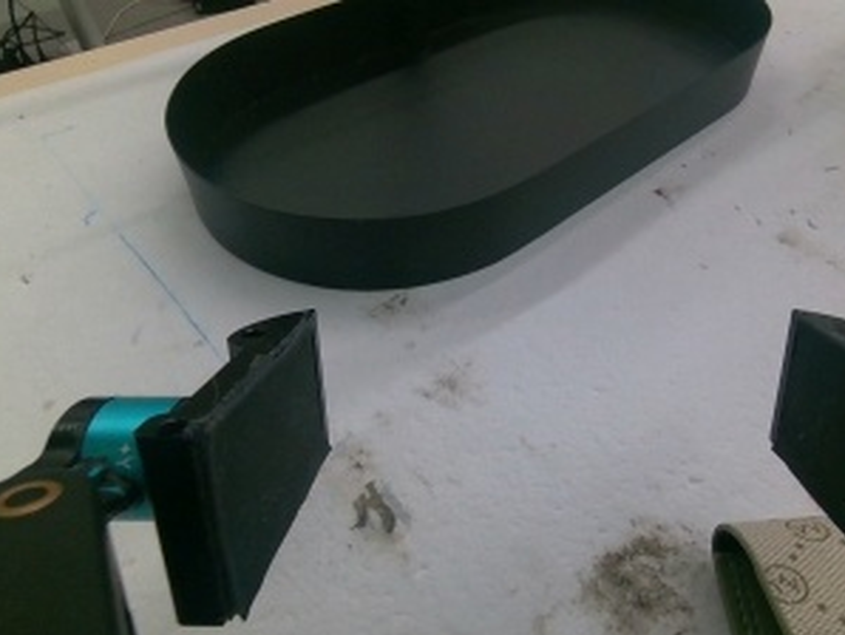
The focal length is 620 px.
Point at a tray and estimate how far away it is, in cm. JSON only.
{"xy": [398, 131], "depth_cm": 27.0}
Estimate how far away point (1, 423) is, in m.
0.166
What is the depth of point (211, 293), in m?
0.202
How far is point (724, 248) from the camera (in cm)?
22.9
